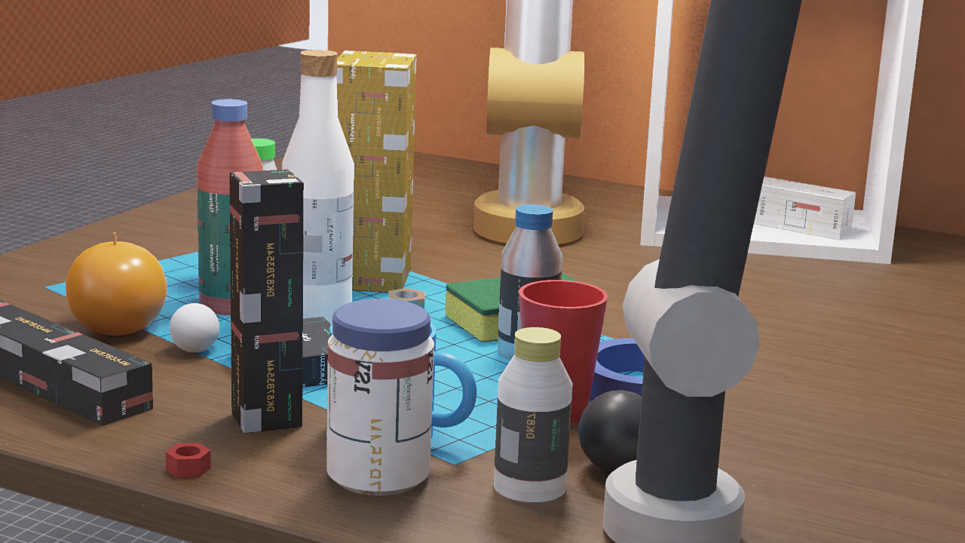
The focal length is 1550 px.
Operator: Would you say the ball near (x=611, y=429) lies more than 200 cm from where the camera is? Format: JSON
Robot: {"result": false}
Operator: Give me the depth of the nut near (x=188, y=460). In cm, please. Format: JSON
Robot: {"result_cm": 102.8}
Operator: between the bottle near (x=533, y=419) and the surface at (x=416, y=282) which is further from camera
Format: JSON
Robot: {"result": "surface at (x=416, y=282)"}
Operator: Estimate how far from the lens the surface at (x=55, y=124) is. In cm, please. Format: JSON
Robot: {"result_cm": 495.1}
